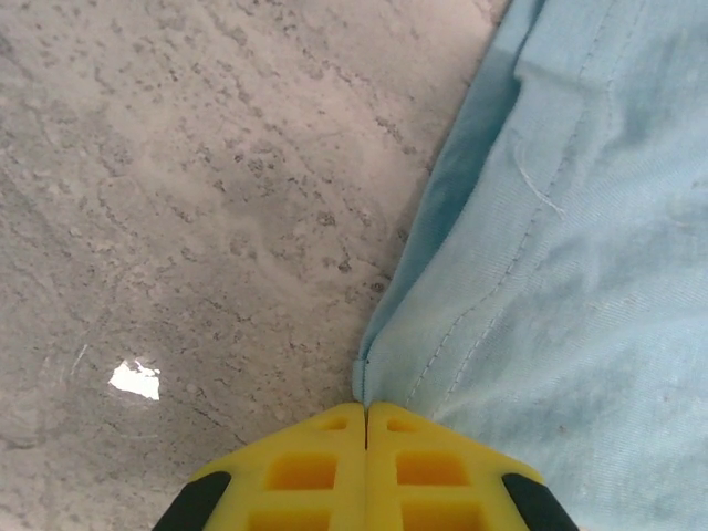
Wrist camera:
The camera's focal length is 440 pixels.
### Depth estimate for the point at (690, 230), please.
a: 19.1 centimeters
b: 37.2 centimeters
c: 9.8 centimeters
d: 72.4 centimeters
c: 9.8 centimeters

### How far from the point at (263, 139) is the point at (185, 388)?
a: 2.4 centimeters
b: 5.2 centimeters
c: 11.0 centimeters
b: 5.2 centimeters

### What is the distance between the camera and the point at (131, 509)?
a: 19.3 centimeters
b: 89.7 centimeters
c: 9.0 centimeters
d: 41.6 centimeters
c: 9.0 centimeters

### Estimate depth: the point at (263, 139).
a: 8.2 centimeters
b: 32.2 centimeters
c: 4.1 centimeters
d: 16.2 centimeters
a: 8.2 centimeters

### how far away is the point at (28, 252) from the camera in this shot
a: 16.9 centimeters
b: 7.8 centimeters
b: 7.8 centimeters

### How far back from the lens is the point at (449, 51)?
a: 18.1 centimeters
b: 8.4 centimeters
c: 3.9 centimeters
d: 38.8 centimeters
b: 8.4 centimeters

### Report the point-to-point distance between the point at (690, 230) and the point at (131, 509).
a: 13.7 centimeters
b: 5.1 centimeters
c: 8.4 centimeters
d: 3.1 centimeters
a: 13.7 centimeters

